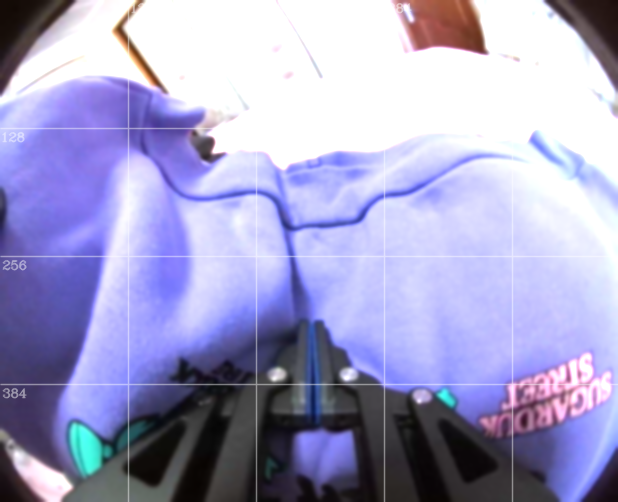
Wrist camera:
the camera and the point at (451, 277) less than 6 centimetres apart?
no

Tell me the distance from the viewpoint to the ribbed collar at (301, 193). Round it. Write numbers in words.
sixteen centimetres

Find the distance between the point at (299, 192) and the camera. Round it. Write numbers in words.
sixteen centimetres

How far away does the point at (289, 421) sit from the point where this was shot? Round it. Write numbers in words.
six centimetres

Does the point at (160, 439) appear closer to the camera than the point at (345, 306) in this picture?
yes

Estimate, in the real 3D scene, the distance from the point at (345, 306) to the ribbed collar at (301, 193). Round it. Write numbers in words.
nine centimetres

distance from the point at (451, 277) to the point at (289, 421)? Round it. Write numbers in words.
eight centimetres

